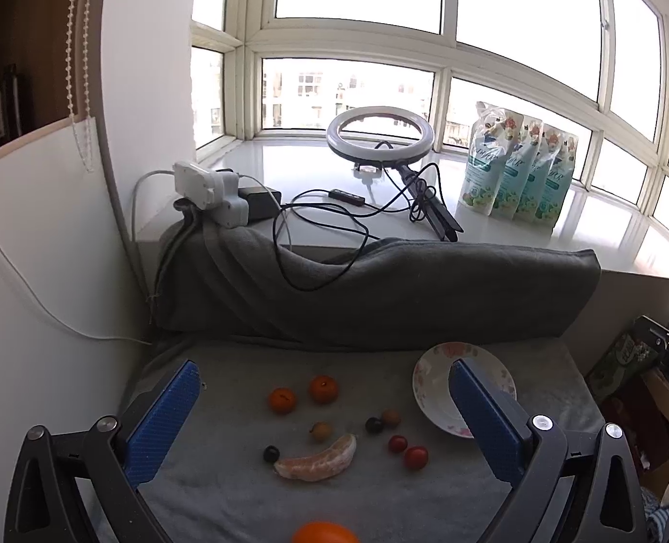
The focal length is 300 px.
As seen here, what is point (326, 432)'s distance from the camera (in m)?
0.349

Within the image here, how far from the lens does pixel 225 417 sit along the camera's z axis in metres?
0.365

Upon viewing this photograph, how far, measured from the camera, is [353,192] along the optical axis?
21.73 inches

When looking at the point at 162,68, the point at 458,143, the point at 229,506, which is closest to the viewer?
the point at 229,506

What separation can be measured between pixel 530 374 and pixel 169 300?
0.634 m

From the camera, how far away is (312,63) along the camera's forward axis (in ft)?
2.784

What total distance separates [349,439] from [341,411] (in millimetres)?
54

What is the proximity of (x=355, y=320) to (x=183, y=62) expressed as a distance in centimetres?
57.5

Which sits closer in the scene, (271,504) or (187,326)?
(271,504)

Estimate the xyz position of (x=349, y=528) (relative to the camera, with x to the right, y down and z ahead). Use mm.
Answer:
(21, 304, 253)

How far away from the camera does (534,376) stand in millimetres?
438

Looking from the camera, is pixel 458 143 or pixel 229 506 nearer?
pixel 229 506

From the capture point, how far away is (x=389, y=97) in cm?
93.3

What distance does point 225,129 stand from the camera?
2.927ft

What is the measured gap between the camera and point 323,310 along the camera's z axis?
0.420 m

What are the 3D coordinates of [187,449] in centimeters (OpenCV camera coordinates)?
(-19.7, 24.1, 31.3)

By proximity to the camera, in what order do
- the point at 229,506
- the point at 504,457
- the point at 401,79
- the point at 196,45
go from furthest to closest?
the point at 401,79 > the point at 196,45 > the point at 229,506 > the point at 504,457

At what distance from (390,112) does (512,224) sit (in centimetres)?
40.2

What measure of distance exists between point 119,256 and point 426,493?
1.733 ft

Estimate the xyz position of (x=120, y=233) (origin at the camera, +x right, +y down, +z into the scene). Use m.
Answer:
(-0.306, -0.056, 0.341)

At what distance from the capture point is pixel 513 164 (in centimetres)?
48.9

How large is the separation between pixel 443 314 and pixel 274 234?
11.13 inches

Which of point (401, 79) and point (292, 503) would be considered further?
point (401, 79)
